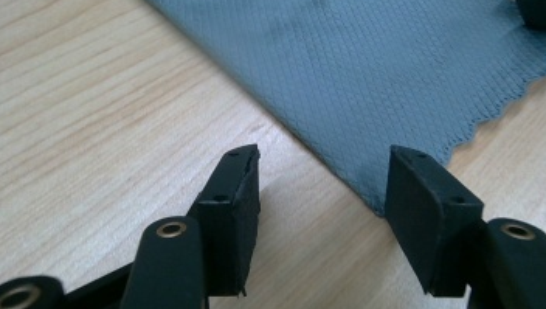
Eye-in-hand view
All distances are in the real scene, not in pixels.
- What is the distance between point [132, 185] and point [289, 53], measured point to point? No need to be exact. Use a full sentence.
- In the real scene, point [132, 185] and point [289, 53] are separated by 8cm, point to point.
- Between point [470, 280] and point [203, 31], how far is it? No need to be exact. Tell me briefly.
- Straight-line distance, point [203, 31] to point [470, 280]: 13cm.
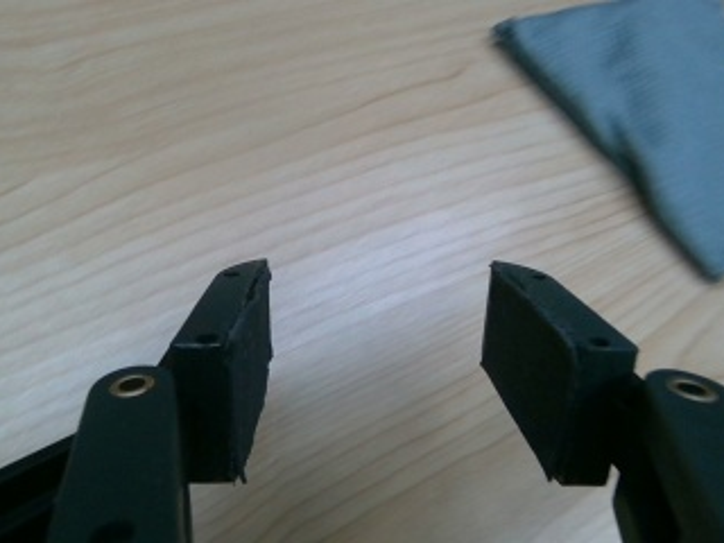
- What is the distance between point [716, 127] and point [487, 498], measured point to point? No need to be exact. Use a full sentence.
- In the real scene, point [716, 127] and point [487, 498] are separated by 18cm, point to point.
- Between point [84, 317] and point [514, 161], how far is it? No need to be exact. Tell me briefly.
- Straight-line distance, point [514, 161] to point [84, 317]: 14cm.
